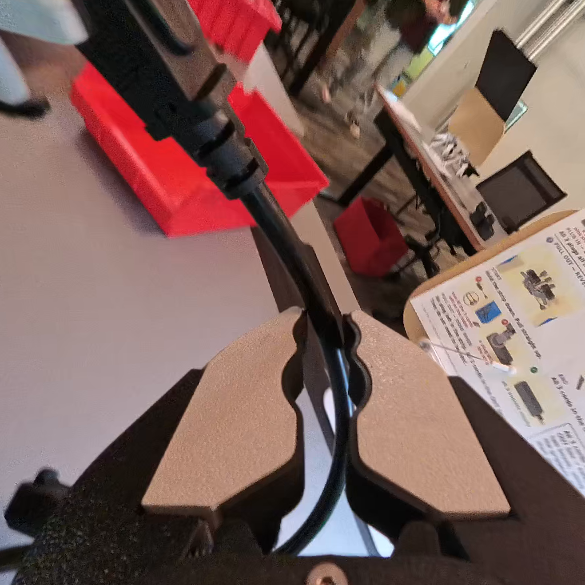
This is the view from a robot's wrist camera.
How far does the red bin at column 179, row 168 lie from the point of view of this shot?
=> The red bin at column 179, row 168 sits about 59.3 centimeters away.
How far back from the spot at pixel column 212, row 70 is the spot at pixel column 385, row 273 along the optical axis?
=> The spot at pixel column 385, row 273 sits 238.5 centimeters further back.
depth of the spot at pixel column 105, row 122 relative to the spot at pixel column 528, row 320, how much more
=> I'd say 12.1 centimeters.
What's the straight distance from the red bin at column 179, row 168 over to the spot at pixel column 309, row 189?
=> It's about 20.0 centimeters.
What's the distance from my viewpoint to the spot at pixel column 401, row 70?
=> It's roughly 402.0 centimeters from the lens.
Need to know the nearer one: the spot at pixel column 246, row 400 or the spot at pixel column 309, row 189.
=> I'd say the spot at pixel column 246, row 400.
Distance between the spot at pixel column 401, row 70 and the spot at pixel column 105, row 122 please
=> Roughly 436.1 centimeters in a straight line.
